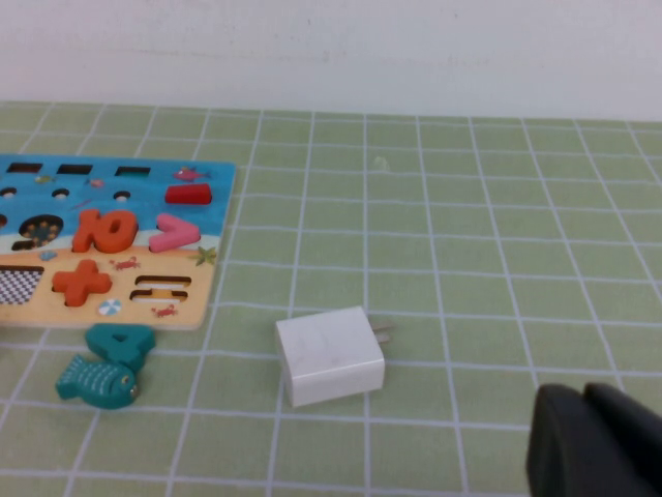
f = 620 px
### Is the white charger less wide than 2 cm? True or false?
false

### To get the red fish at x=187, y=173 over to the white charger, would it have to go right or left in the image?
right

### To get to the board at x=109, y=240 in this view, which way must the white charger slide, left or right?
left

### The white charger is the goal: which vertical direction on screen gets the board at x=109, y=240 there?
down

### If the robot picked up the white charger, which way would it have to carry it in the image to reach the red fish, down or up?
up

